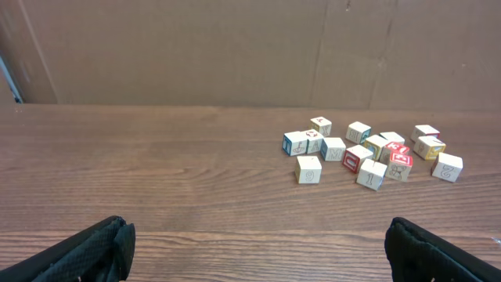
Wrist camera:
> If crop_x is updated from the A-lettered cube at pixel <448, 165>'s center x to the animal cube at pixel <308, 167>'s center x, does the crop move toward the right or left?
Left
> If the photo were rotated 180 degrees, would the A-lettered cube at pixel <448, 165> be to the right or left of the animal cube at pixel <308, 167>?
Left
